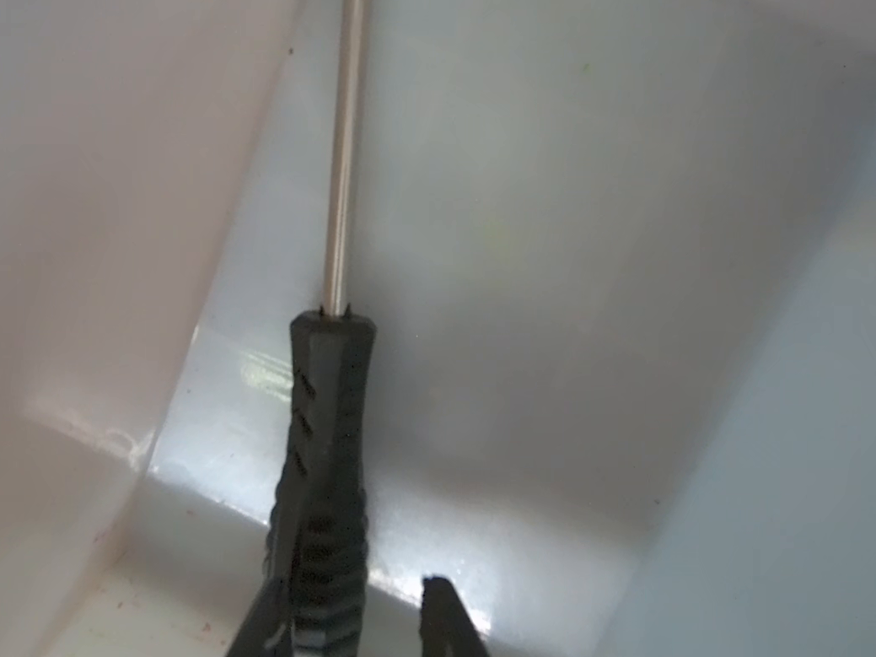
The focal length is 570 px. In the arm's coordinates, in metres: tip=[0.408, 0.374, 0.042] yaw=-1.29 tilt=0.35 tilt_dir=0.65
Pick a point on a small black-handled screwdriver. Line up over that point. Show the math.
Small black-handled screwdriver: at (316, 522)
Spot straight below the gripper: (371, 583)
Offset right in the picture ≈ -0.009 m
Offset up in the picture ≈ 0.012 m
Picture right, in the arm's axes = (cos(yaw), sin(yaw)) = (cos(-1.29), sin(-1.29)) = (0.277, -0.961)
Picture up, in the arm's axes = (-sin(yaw), cos(yaw)) = (0.961, 0.277)
Move = offset right × picture right + offset up × picture up = -0.009 × (0.277, -0.961) + 0.012 × (0.961, 0.277) = (0.009, 0.012) m
Target = tip + move = (0.408, 0.374) + (0.009, 0.012) = (0.417, 0.386) m
Length of the move = √(0.009² + 0.012²) = 0.015 m
Lined up already (within 0.02 m)? 0.015 < 0.02, so yes
